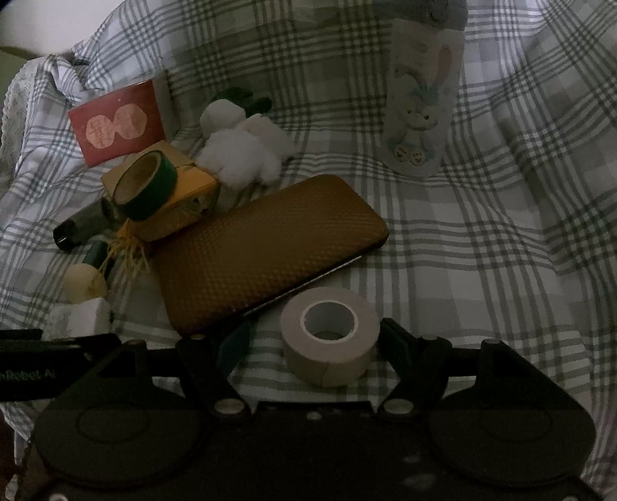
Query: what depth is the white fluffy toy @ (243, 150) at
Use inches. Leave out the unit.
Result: 8.5
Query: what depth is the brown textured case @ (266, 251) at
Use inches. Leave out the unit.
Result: 7.0
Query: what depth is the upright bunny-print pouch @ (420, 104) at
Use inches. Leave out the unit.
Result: 8.0
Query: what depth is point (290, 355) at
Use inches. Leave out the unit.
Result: 4.9
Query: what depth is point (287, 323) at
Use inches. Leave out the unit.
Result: 4.9
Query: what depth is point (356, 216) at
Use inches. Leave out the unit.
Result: 7.6
